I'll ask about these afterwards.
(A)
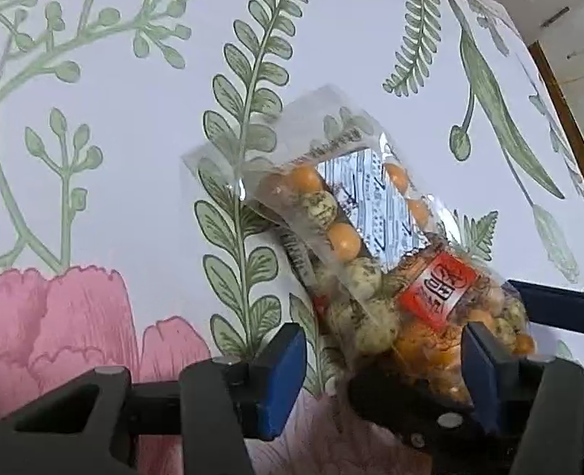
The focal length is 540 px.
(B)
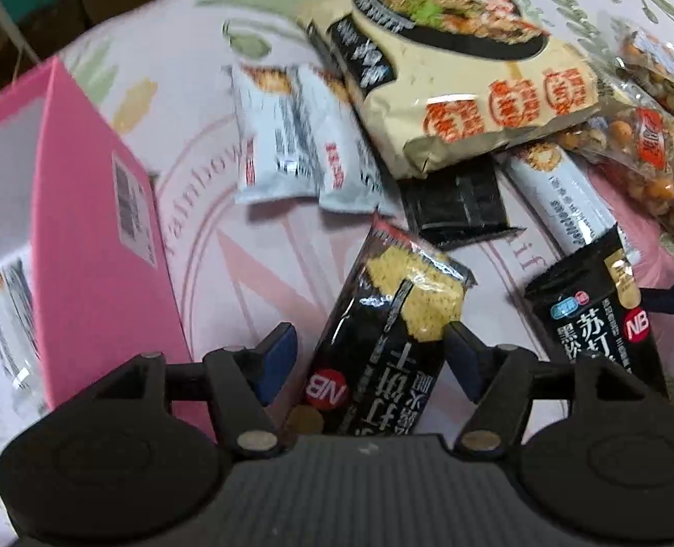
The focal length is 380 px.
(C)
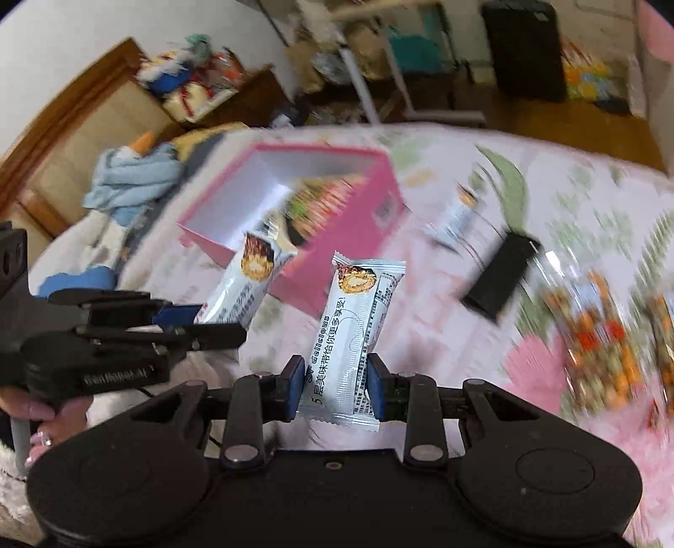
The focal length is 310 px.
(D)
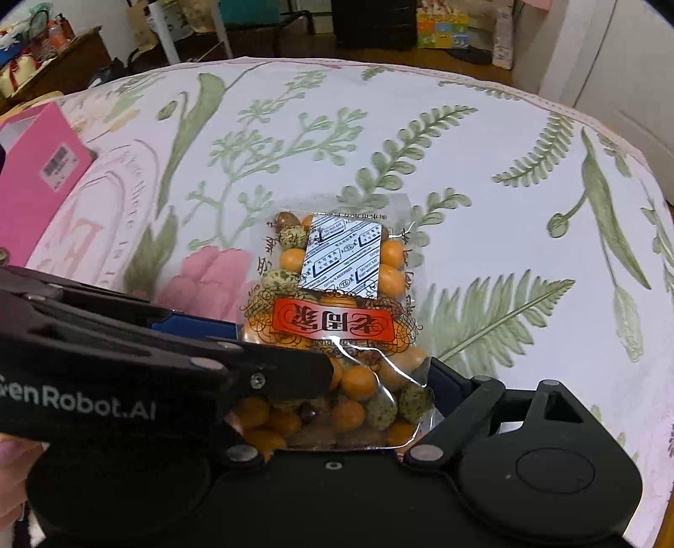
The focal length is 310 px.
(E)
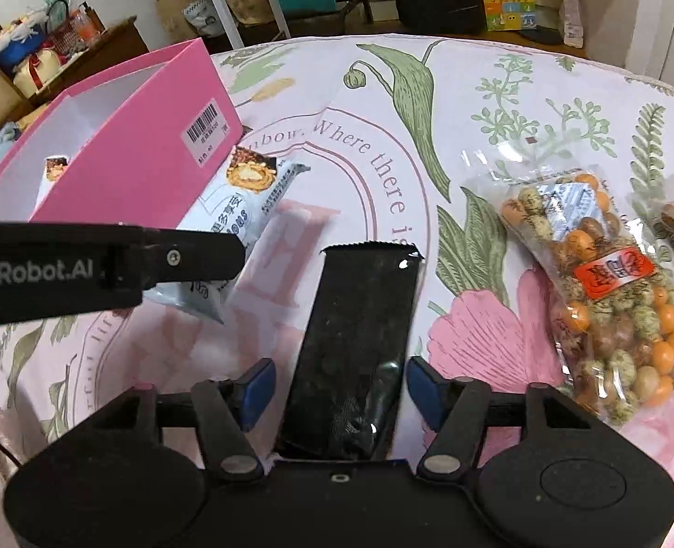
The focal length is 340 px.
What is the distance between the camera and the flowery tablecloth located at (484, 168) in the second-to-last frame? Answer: 21.0 cm
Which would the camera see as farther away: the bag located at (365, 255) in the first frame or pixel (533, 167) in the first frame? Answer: Pixel (533, 167) in the first frame
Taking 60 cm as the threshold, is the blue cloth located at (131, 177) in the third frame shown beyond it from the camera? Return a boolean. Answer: True
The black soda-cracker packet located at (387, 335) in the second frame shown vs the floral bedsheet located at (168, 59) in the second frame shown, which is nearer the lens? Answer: The black soda-cracker packet
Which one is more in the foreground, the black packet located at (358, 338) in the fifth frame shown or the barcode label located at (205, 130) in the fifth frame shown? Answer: The black packet
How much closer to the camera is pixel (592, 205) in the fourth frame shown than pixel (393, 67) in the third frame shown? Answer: 88.5 cm
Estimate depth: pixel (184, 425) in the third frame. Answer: 6.4 cm
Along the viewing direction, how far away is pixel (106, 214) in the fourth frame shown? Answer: 23.7 cm
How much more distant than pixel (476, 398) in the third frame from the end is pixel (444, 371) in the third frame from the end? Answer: 21.7 cm
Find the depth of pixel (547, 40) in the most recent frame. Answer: 103.1 cm
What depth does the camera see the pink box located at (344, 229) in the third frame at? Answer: 34.5 cm
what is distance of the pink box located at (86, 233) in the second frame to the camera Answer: 11.3 cm
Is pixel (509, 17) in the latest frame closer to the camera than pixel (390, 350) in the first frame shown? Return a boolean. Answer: False
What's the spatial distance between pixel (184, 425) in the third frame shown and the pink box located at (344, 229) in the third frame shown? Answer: 30.3 cm
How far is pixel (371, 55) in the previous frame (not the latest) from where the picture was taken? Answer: 108.5 cm
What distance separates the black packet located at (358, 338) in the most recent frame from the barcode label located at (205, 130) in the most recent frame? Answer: 22.1 cm
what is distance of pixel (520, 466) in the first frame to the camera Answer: 6.3 cm
